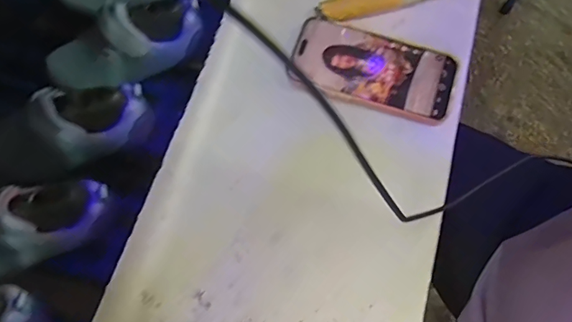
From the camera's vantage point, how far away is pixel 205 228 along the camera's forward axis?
42.7 cm

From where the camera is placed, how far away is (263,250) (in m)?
0.413

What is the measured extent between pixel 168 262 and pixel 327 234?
0.143 meters

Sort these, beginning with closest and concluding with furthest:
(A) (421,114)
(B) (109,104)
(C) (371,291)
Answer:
(C) (371,291) → (A) (421,114) → (B) (109,104)

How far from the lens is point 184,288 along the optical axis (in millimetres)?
410

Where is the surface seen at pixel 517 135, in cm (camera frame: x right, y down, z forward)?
(69.7, -7.6, 132.3)

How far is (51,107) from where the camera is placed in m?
0.472

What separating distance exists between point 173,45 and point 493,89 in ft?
3.747

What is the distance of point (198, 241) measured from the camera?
16.70 inches

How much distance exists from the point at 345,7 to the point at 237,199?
228 millimetres

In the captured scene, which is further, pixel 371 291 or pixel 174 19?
pixel 174 19

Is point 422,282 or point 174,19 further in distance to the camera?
point 174,19

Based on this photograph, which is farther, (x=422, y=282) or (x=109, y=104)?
(x=109, y=104)

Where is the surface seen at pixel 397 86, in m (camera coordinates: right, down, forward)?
(0.111, -0.073, 0.453)

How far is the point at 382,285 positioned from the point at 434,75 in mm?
214

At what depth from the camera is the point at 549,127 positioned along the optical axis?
133.9 centimetres

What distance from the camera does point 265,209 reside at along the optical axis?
42.3 cm

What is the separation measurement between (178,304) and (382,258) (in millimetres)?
181

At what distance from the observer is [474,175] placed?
55.9 cm

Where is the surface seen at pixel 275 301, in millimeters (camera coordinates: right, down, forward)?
(-9, 122, 398)

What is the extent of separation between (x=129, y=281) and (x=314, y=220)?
0.170 m

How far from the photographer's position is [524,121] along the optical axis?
1.351 meters

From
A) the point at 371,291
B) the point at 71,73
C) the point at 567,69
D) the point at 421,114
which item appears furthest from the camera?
the point at 567,69
